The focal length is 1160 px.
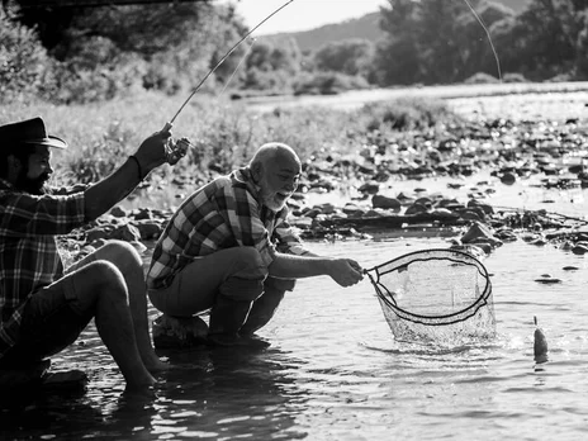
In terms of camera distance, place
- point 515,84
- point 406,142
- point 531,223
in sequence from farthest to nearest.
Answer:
point 515,84, point 406,142, point 531,223

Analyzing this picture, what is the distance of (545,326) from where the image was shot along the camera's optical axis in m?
6.58

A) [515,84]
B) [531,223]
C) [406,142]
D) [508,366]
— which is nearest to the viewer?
[508,366]

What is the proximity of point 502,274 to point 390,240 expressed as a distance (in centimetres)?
218

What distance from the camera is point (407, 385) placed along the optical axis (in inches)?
216

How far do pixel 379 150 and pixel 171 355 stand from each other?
15.2 meters

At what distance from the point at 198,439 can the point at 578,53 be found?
60.7m

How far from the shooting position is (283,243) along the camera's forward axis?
6488mm

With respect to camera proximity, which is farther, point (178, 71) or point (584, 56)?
point (584, 56)

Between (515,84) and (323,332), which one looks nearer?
(323,332)

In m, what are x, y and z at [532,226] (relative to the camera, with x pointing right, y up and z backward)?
(2.20, -0.05, -10.69)

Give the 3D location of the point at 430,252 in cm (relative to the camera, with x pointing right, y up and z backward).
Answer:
(76, -18, -648)

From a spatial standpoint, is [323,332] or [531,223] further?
[531,223]

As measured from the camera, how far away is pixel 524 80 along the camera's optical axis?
218ft

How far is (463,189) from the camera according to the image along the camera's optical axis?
14561mm

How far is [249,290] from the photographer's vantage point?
20.2 ft

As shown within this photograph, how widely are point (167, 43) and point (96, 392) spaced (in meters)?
32.3

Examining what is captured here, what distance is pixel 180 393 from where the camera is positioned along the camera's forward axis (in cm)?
553

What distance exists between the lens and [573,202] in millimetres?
12635

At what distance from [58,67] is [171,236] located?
86.8 feet

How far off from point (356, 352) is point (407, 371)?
547mm

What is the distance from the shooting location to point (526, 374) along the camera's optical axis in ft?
18.2

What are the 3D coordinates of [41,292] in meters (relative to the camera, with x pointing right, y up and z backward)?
(-1.13, -0.32, -5.16)
